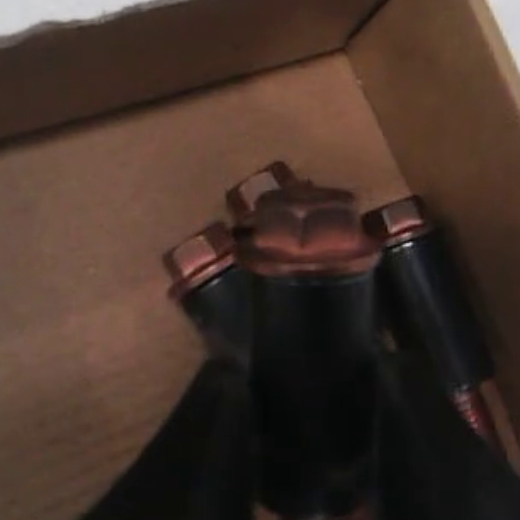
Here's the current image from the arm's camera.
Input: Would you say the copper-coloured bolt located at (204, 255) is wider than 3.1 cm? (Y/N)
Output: N.
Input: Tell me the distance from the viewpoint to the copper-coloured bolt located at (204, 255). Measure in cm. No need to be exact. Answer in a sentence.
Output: The camera's distance to the copper-coloured bolt located at (204, 255) comes out to 18 cm.
